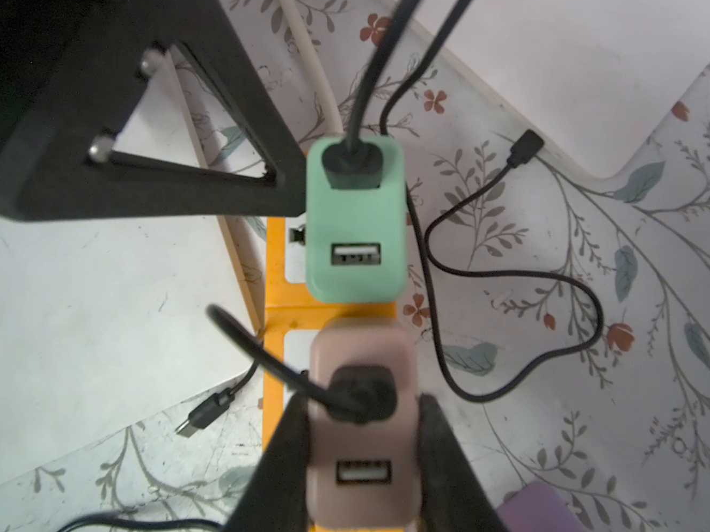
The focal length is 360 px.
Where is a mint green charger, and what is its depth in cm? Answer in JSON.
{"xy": [355, 238], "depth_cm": 8.9}
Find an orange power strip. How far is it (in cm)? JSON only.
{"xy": [294, 309], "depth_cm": 13.3}
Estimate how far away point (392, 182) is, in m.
0.090
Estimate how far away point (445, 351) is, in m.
0.158
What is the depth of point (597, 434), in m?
0.152
